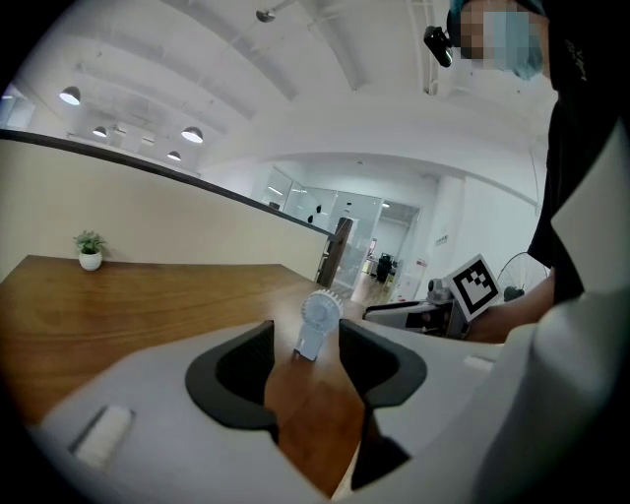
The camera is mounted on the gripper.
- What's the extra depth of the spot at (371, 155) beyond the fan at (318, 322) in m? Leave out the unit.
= 1.42
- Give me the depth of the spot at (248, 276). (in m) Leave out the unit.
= 0.52
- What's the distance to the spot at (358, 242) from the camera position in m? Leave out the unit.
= 3.62
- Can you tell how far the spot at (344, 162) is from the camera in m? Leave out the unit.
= 3.76
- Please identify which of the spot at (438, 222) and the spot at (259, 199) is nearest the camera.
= spot at (438, 222)
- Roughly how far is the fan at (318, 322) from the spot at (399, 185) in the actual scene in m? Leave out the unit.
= 3.88
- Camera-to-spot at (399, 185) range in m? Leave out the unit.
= 3.07
